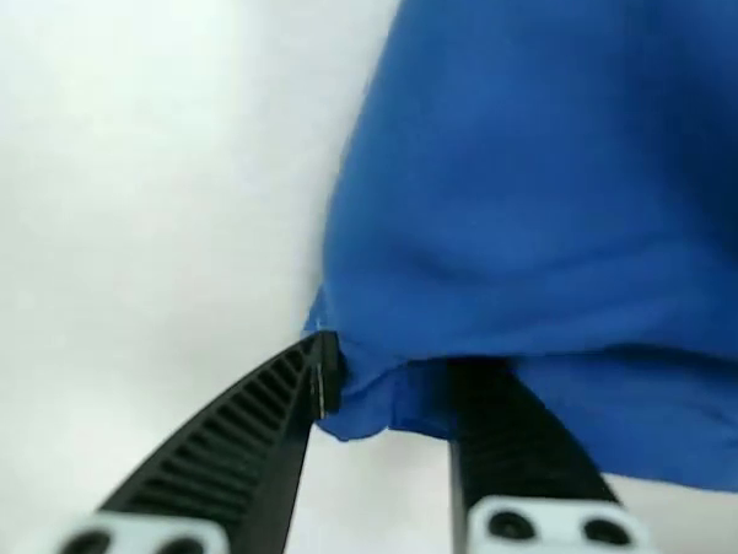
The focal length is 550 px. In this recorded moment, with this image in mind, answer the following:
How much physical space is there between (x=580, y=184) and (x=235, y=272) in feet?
0.295

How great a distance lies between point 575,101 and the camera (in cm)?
12.2

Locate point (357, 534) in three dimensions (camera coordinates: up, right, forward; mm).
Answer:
(-83, -4, 181)

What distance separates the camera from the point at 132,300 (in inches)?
6.05

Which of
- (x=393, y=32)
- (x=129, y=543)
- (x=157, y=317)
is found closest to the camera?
(x=129, y=543)

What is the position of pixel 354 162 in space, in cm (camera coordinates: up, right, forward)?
(2.7, -0.3, 13.0)

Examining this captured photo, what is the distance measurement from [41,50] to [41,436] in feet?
0.369

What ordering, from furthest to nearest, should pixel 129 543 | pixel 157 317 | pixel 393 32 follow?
pixel 157 317, pixel 393 32, pixel 129 543

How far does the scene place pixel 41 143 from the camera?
13.9 centimetres

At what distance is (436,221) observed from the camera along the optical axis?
129 mm

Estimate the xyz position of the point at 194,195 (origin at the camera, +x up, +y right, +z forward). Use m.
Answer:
(0.021, -0.045, 0.143)

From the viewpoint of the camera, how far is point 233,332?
0.156 metres

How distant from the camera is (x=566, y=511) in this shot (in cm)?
7.7

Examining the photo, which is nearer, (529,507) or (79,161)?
(529,507)

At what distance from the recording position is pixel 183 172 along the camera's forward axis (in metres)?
0.141

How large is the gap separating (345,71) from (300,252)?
0.047 metres

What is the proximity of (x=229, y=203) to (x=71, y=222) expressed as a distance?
42 mm

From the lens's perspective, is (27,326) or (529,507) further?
(27,326)

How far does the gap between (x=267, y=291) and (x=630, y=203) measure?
9.4cm

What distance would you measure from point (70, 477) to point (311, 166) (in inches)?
4.98

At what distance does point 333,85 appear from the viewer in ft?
0.433

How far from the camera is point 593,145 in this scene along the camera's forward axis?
0.410 ft

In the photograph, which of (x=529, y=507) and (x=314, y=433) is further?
(x=314, y=433)
